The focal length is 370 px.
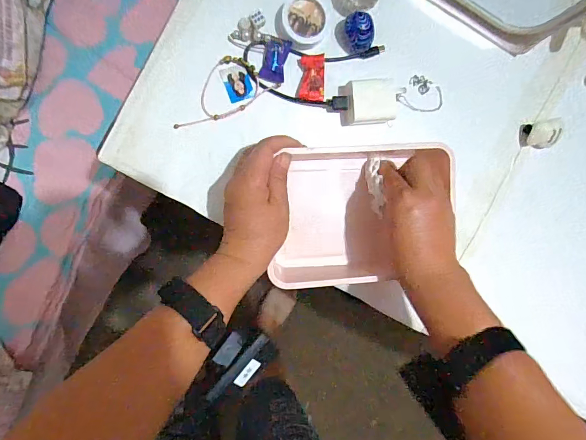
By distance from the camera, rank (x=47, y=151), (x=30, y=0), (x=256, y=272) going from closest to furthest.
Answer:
(x=256, y=272) → (x=30, y=0) → (x=47, y=151)

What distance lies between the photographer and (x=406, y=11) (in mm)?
411

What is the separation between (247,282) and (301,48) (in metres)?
0.255

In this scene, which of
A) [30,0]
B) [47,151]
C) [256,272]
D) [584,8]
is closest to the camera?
[256,272]

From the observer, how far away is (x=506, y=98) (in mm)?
460

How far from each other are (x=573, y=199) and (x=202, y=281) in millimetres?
522

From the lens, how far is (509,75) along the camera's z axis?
46.0cm

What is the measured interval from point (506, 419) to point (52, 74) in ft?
2.558

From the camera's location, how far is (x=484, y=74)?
0.444 metres

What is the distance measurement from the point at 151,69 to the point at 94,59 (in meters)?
0.364

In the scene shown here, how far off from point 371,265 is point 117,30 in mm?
607

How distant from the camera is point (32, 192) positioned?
66.3 centimetres

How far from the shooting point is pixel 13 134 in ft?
2.079

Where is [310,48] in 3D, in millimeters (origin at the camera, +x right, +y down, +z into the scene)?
(19, -186, 399)

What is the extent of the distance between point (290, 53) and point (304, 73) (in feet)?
0.083

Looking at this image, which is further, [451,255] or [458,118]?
[458,118]

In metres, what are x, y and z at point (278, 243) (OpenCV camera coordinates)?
(-0.013, 0.022, 0.341)

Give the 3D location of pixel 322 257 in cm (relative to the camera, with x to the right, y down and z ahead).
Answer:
(3.5, 4.4, 43.2)

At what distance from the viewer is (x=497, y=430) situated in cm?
27.4

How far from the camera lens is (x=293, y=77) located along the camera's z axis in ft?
1.314

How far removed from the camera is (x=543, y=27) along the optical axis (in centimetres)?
40.2

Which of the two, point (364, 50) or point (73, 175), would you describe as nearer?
point (364, 50)
